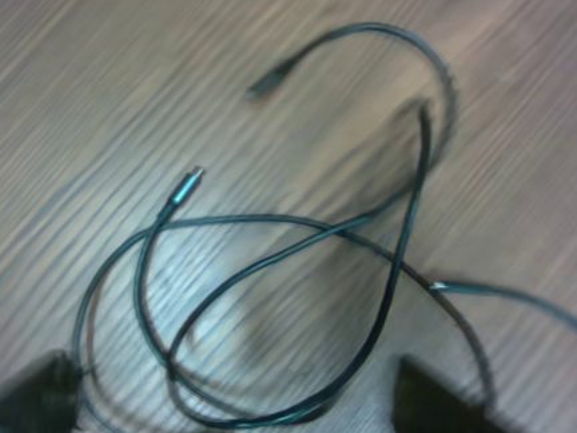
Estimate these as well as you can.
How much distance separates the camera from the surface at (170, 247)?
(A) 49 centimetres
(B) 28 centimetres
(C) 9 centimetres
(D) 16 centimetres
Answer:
(B)
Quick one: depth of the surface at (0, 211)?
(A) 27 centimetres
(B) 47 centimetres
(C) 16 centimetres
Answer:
(A)
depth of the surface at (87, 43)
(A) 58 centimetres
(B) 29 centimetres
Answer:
(B)
